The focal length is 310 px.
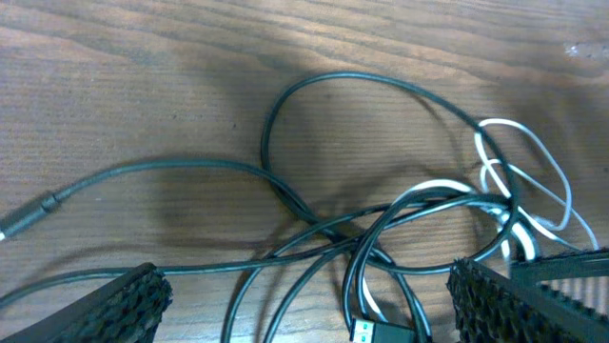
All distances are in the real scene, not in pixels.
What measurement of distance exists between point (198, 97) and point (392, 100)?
0.461 ft

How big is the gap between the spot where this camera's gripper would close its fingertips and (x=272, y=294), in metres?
0.096

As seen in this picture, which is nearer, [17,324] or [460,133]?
[17,324]

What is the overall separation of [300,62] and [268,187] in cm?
9.5

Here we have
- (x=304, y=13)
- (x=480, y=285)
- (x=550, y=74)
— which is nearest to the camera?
(x=480, y=285)

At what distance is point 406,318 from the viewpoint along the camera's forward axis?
200 mm

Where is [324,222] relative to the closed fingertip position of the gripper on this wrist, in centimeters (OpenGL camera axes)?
(1.2, 0.2, -10.1)

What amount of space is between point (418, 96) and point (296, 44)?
0.103 meters

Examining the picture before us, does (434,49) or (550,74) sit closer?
(434,49)

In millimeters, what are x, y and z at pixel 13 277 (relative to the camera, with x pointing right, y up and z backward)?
(-145, -52, -151)

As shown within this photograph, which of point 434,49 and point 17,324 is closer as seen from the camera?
point 17,324

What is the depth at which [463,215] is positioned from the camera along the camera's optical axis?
22.9 cm

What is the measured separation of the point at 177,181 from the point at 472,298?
15.9 cm

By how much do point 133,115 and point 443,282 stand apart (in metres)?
0.229

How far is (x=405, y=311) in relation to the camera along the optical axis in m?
0.201

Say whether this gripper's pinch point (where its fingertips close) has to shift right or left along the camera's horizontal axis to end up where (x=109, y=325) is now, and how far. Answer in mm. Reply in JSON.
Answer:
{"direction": "left", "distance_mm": 44}

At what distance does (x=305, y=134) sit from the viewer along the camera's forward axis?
0.691 ft

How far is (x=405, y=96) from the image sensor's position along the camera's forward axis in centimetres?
24.0

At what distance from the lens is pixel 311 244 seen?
0.194 m

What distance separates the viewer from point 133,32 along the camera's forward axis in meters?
0.196

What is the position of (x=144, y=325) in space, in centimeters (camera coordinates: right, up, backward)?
(-4.5, -4.2, -8.4)

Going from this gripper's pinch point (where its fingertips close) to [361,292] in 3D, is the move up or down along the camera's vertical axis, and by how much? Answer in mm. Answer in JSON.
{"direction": "down", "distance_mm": 38}

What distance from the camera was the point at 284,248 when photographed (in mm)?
186

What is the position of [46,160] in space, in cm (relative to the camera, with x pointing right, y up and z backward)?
(-14.2, 0.6, -16.7)

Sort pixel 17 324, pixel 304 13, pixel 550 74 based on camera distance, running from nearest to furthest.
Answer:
pixel 17 324, pixel 304 13, pixel 550 74

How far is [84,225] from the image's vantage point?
6.47 inches

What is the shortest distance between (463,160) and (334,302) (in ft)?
0.485
